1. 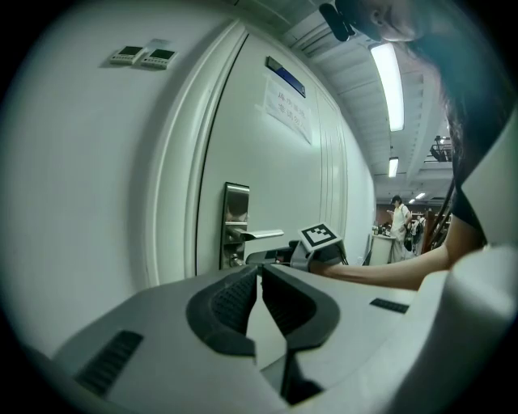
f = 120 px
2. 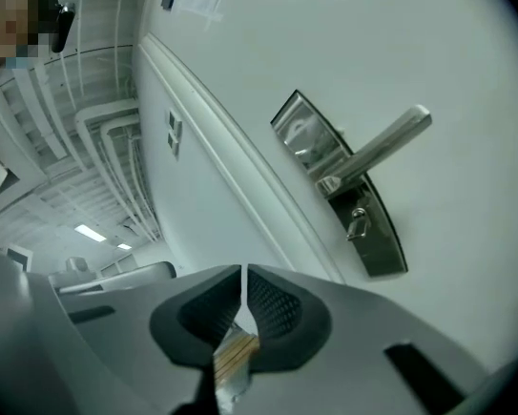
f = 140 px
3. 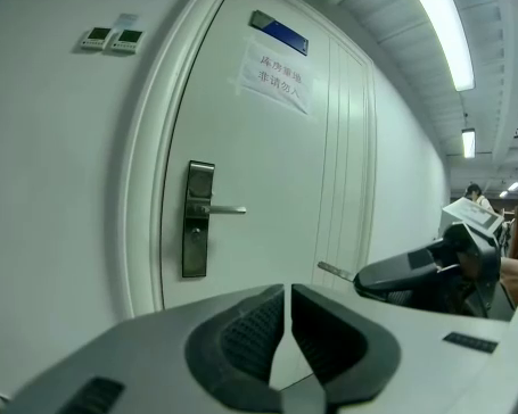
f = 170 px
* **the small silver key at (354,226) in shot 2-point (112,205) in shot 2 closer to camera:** The small silver key at (354,226) in shot 2
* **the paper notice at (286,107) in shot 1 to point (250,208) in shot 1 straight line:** 461 millimetres
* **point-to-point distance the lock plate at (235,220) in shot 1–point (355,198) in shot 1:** 1278 millimetres
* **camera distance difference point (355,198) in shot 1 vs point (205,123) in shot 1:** 804 millimetres
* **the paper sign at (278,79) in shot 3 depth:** 537 millimetres
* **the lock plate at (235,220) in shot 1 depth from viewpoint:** 309 millimetres
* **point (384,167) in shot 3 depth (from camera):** 889 millimetres
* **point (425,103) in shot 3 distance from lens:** 1291 millimetres
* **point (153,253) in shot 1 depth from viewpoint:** 186 millimetres
